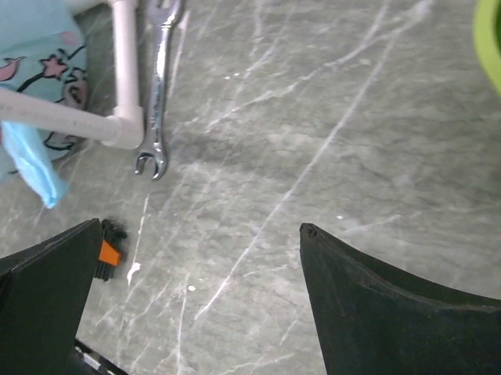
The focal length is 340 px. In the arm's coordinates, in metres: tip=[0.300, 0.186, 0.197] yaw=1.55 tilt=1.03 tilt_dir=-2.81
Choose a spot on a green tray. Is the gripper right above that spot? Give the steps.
Green tray: pixel (499, 67)
Spot straight below the gripper: (307, 218)
Offset right in the image ≈ 0.126 m
Offset up in the image ≈ 0.087 m
Image right, in the arm's axes = (cos(yaw), sin(yaw)) = (cos(1.55), sin(1.55)) = (0.021, 1.000)
Image up, in the arm's axes = (-sin(yaw), cos(yaw)) = (-1.000, 0.021)
Move = offset right · image right + offset up · image up = 0.126 · (0.021, 1.000) + 0.087 · (-1.000, 0.021) = (-0.084, 0.128) m
Goal = tip + move = (0.300, 0.186) + (-0.084, 0.128) = (0.216, 0.314) m
Distance to move = √((-0.084)² + 0.128²) = 0.153 m
Lined up (within 0.02 m)? 0.153 ≥ 0.02, so no
